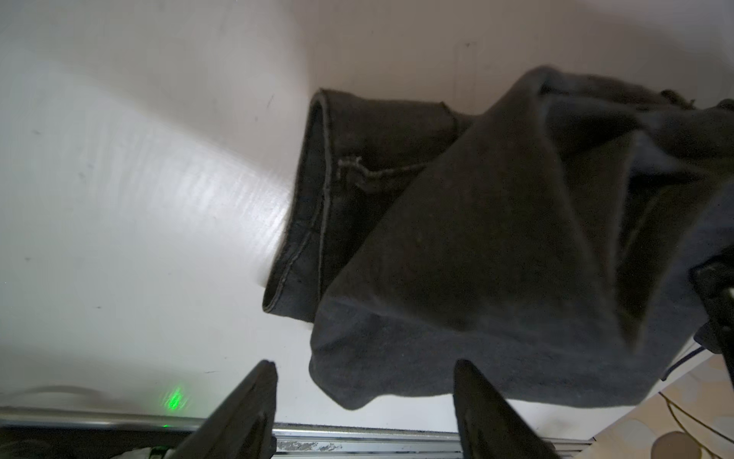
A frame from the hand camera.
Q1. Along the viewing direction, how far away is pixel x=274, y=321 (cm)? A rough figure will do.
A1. 19 cm

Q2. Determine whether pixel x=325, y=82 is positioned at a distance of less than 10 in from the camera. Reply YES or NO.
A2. YES

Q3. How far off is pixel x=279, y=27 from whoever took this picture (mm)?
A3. 108 mm

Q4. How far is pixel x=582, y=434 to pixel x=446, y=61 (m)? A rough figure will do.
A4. 0.80 m

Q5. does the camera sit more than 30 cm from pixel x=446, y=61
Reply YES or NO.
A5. NO

